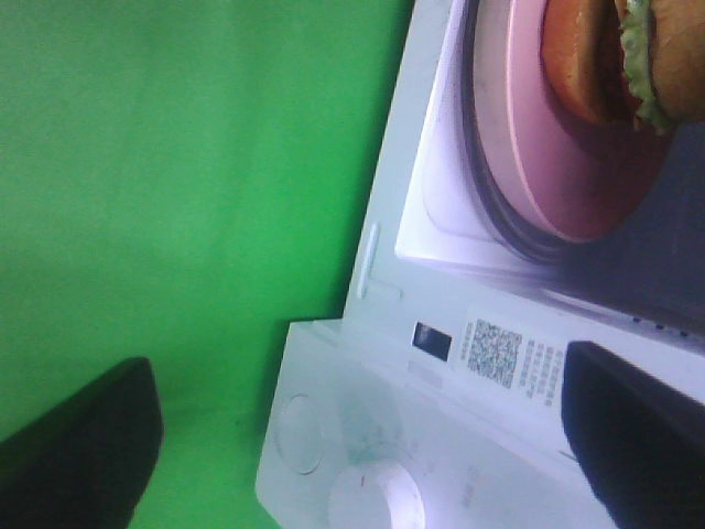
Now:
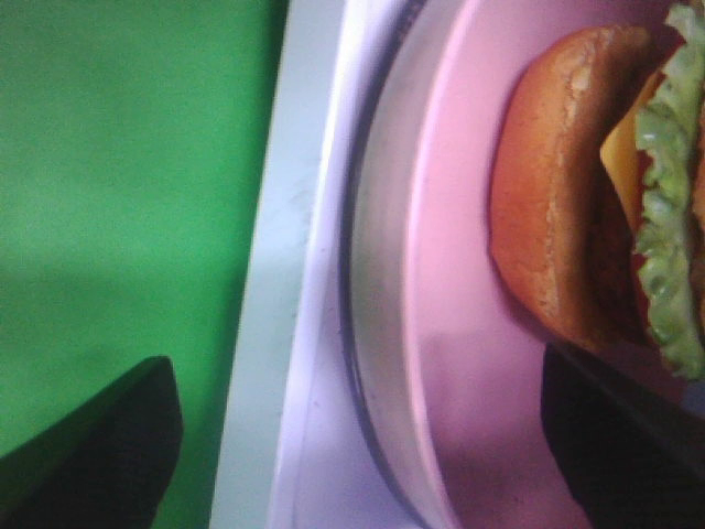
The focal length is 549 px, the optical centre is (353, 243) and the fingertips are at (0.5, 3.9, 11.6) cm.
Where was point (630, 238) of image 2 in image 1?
[618, 23]
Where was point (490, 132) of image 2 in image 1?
out of view
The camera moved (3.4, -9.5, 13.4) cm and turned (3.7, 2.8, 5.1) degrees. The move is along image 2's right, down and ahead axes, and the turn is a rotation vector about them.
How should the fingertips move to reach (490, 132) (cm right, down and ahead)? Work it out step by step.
In image 1: out of view, so can't triangulate
Depth: about 17.7 cm
Right of the camera = (x - centre x) * depth / focal length = (490 - 353) * 17.7 / 549 = 4.4 cm
Down from the camera = (y - centre y) * depth / focal length = (132 - 243) * 17.7 / 549 = -3.6 cm
Offset = (right, down, depth) - fingertips = (4.4, -3.6, 17.7) - (0.5, 3.9, 11.6) = (3.9, -7.5, 6.1) cm
Would closing now pinch that exact spot? no
